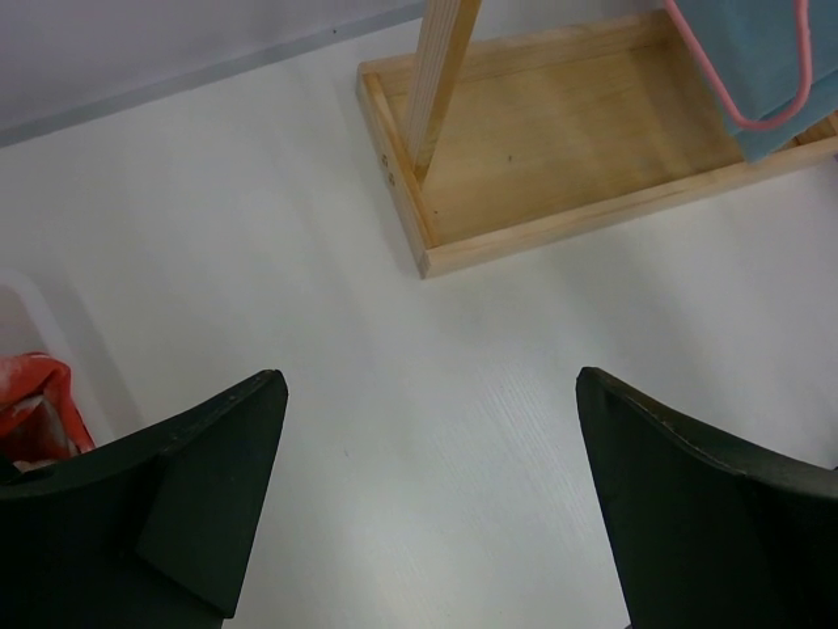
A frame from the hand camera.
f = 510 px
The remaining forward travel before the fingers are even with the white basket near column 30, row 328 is 163 mm.
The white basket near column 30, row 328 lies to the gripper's left.
